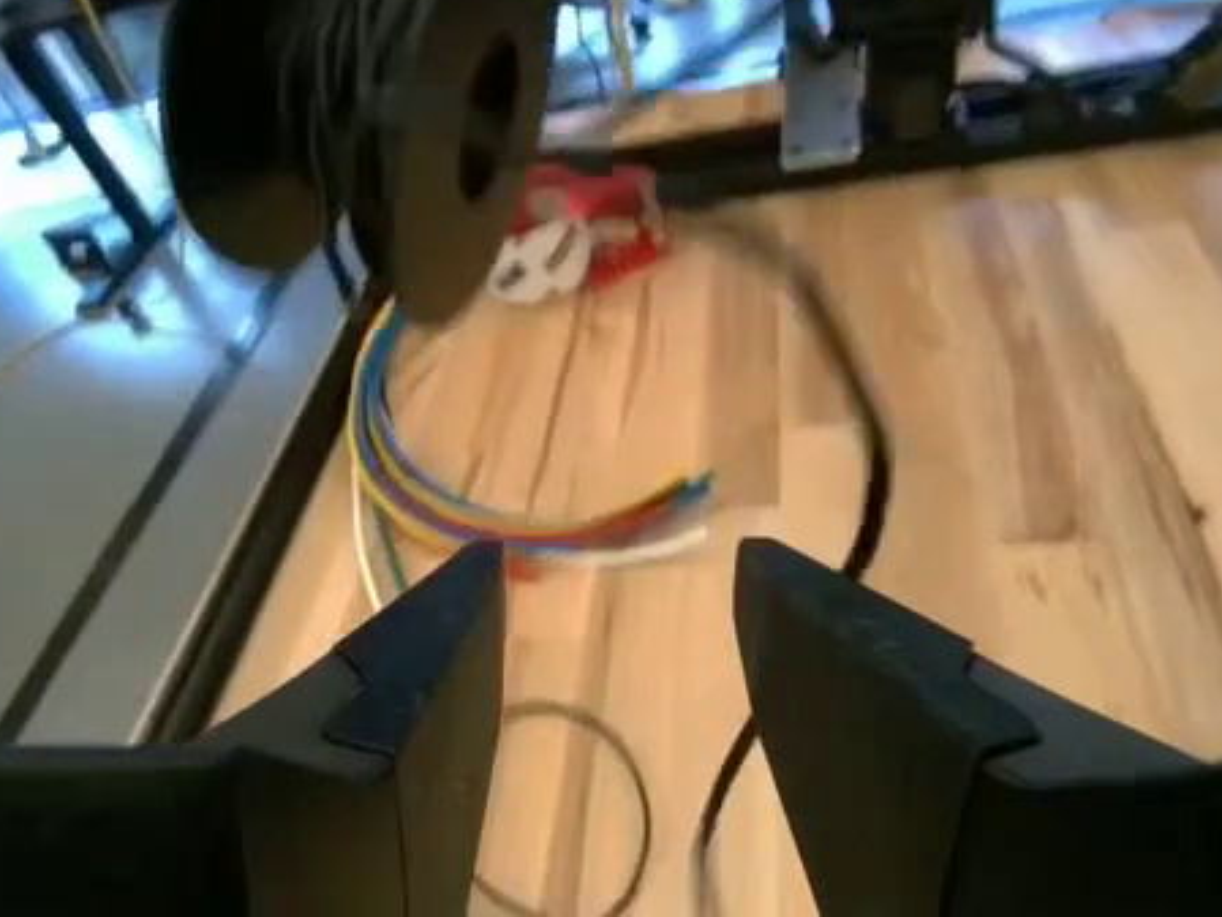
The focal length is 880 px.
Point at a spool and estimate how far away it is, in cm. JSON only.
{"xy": [431, 142], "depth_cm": 12.3}
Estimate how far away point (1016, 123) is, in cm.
55.5
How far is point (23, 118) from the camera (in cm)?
357.1
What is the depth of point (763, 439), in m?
0.459
